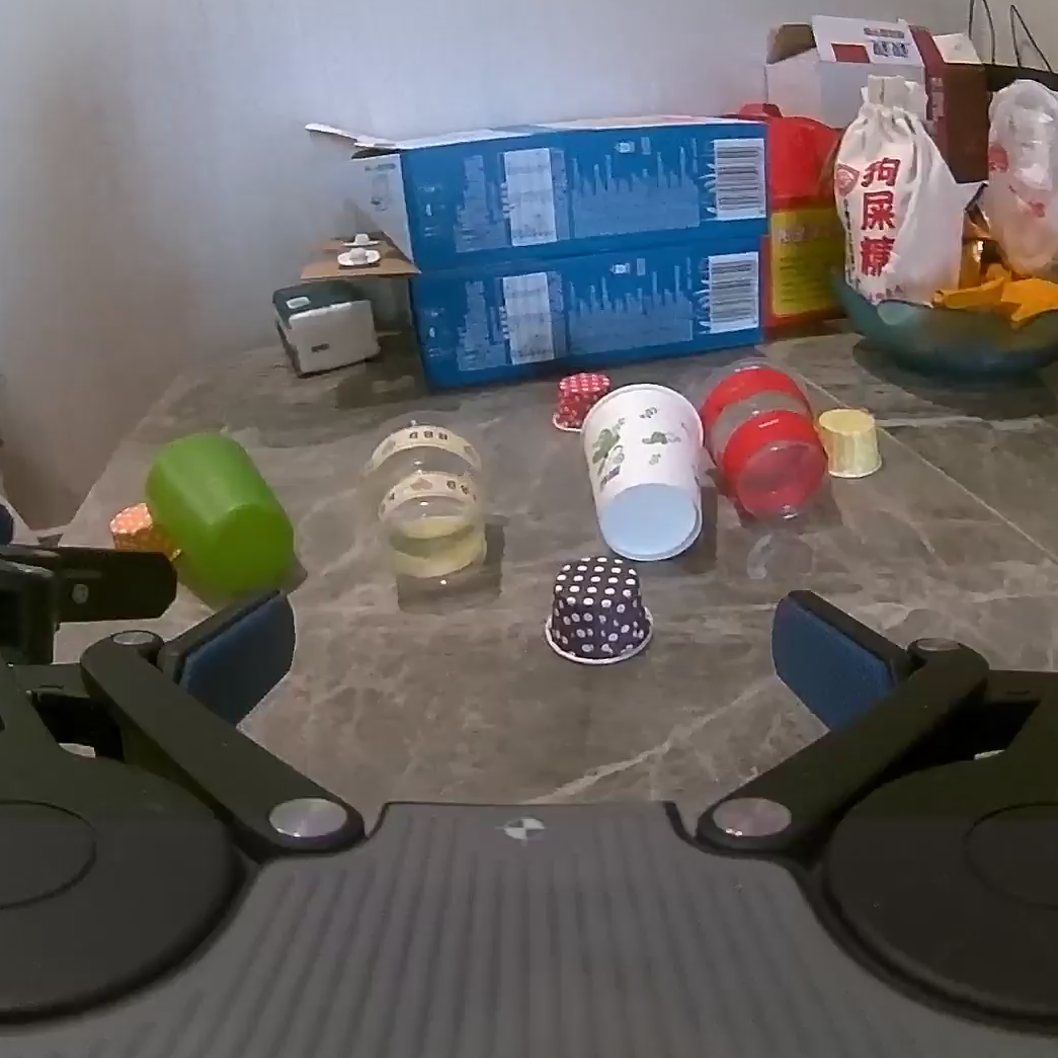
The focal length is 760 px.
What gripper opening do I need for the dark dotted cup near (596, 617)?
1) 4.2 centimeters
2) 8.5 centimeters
1
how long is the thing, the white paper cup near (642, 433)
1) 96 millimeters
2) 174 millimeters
1
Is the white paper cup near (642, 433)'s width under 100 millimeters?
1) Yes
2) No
1
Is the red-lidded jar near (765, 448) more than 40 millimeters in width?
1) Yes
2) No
1
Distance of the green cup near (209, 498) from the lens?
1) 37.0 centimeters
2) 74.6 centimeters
1
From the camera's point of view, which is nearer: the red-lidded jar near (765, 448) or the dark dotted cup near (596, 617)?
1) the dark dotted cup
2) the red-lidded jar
1
